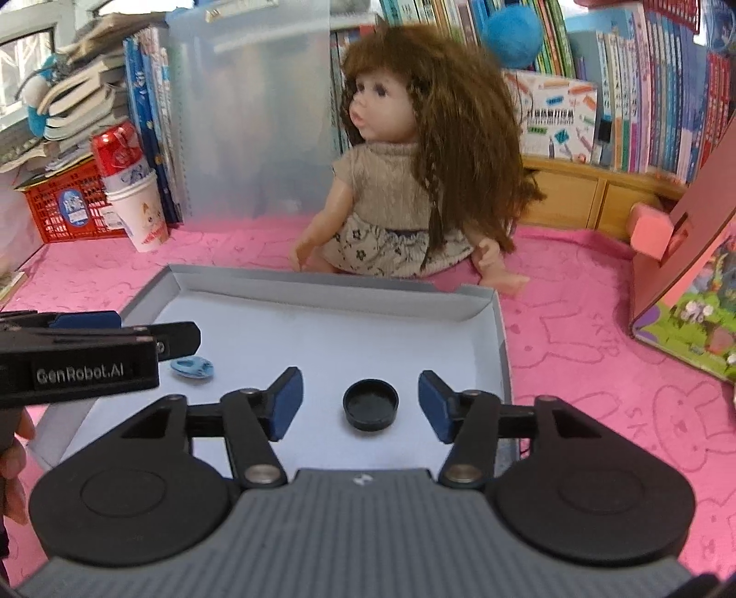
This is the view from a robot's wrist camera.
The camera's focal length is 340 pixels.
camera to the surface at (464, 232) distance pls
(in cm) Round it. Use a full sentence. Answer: The surface at (464, 232) has a depth from the camera of 29 centimetres.
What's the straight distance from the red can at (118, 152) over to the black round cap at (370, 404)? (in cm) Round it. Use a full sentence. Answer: The Euclidean distance from the red can at (118, 152) to the black round cap at (370, 404) measures 40 centimetres.
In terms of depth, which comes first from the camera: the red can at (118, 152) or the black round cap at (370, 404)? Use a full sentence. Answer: Between the red can at (118, 152) and the black round cap at (370, 404), the one closer to the camera is the black round cap.
